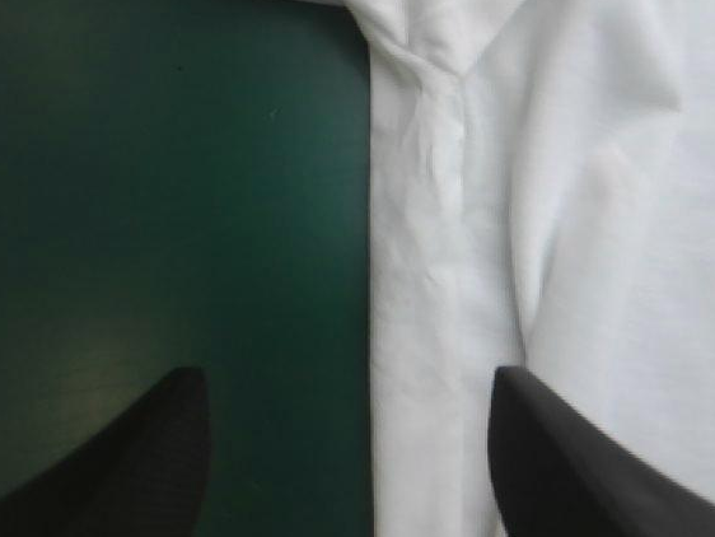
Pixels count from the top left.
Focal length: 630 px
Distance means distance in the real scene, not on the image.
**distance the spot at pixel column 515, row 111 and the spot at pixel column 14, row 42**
7.2 inches

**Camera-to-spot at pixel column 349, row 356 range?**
8.7 inches

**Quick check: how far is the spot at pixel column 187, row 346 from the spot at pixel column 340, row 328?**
2.1 inches

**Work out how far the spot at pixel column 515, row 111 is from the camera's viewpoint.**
8.4 inches

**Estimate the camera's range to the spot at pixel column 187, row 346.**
8.7 inches

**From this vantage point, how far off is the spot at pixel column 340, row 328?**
8.7 inches

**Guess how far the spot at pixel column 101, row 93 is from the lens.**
8.9 inches

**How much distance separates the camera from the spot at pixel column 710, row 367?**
8.2 inches

